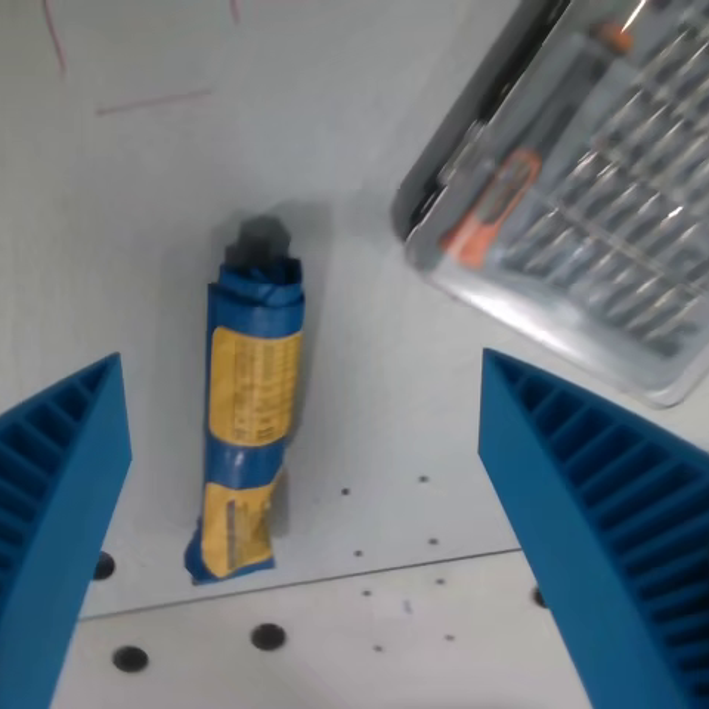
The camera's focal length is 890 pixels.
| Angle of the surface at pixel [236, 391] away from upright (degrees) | 70 degrees |
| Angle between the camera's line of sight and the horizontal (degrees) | 63 degrees |
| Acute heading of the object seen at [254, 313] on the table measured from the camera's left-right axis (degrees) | 82 degrees |
